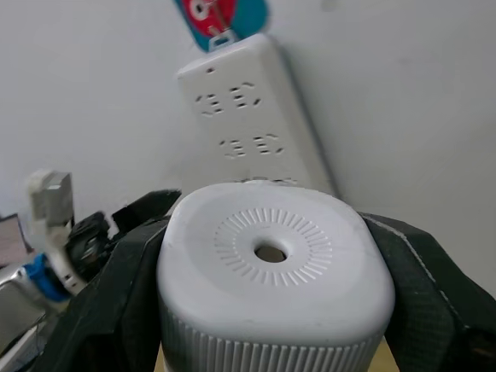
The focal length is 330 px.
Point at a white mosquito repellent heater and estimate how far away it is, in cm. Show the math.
Pixel: (275, 282)
Edge pixels: (159, 290), (393, 290)
Size in pixels = 393 - 159 = 234 px
Actual size ≈ 5.0 cm
Distance = focal length × actual size / size in pixels = 330 × 5.0 / 234 = 7.1 cm
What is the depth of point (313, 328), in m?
0.063
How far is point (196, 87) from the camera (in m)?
0.255
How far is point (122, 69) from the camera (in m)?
0.339
